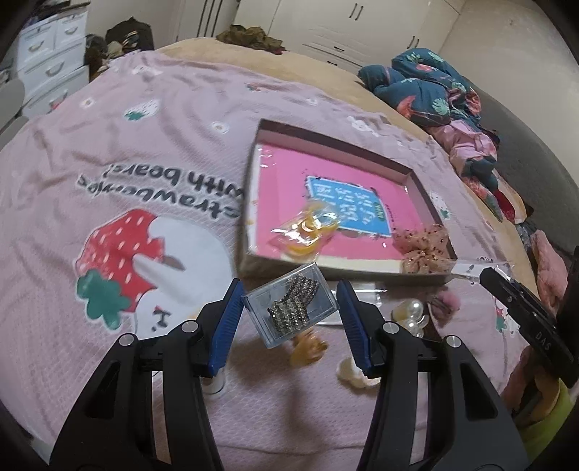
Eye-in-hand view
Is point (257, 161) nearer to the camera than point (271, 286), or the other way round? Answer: point (271, 286)
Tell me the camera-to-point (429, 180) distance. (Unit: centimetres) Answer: 46.1 cm
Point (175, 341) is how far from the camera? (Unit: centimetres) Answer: 6.3 cm
